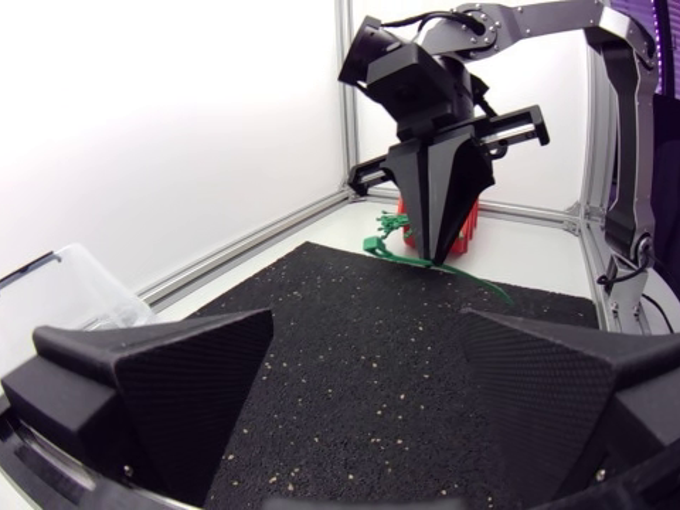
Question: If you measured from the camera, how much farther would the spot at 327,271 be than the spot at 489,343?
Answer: 51 cm

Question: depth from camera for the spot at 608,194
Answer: 59 cm

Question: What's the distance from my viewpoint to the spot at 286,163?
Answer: 79 cm

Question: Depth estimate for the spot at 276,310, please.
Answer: 49 cm

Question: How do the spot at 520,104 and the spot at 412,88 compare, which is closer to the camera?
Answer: the spot at 412,88

